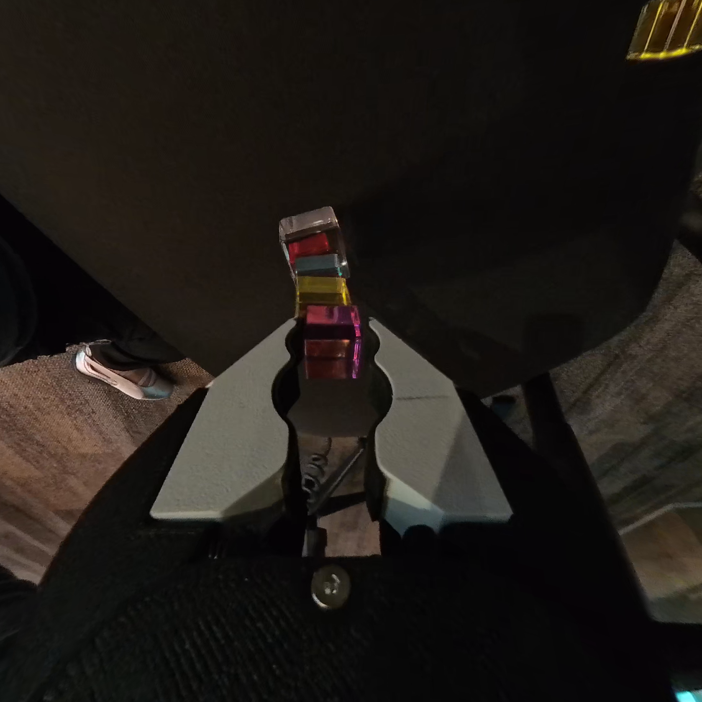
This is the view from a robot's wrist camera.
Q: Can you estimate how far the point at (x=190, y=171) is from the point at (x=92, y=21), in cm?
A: 7.3 cm
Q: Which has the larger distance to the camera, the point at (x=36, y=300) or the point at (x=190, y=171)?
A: the point at (x=36, y=300)
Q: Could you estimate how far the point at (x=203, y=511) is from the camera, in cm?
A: 6.3 cm
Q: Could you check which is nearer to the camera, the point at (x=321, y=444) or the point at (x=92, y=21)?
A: the point at (x=92, y=21)
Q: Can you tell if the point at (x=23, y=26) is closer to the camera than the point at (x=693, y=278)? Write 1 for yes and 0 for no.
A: 1
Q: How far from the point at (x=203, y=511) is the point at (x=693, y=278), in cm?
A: 126.0 cm
